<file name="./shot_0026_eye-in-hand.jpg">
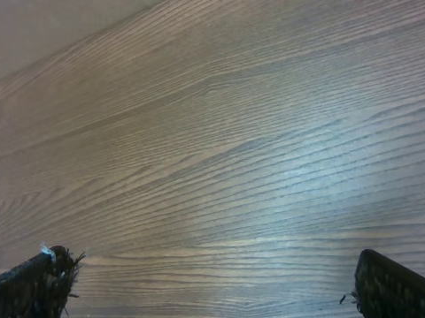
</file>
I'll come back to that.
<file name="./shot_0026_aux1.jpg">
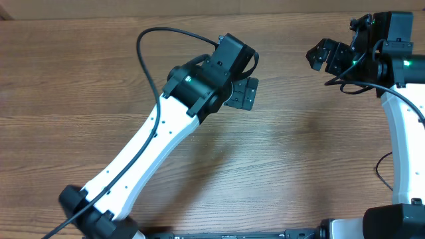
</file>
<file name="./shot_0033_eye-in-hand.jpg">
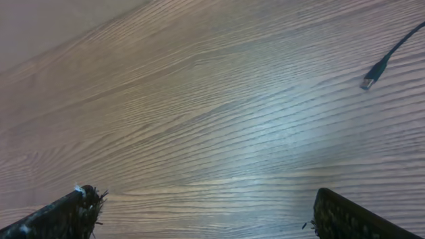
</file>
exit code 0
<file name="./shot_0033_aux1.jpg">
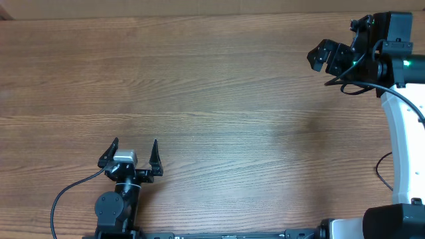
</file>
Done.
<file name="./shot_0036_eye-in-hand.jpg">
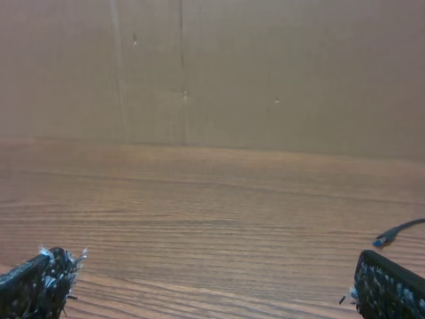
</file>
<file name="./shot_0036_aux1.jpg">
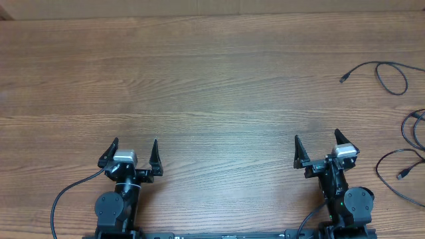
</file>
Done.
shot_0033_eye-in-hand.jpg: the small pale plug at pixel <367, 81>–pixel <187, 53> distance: 28.7 centimeters
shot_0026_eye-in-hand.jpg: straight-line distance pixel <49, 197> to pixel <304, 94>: 44.2 centimeters
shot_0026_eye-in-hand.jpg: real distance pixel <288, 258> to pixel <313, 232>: 4.0 centimeters
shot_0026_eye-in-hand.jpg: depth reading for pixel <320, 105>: 33.4 centimeters
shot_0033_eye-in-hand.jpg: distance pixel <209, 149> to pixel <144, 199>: 15.8 centimeters
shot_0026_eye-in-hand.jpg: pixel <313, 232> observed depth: 32.0 centimeters
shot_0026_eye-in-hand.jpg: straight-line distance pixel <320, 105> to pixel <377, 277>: 28.1 centimeters
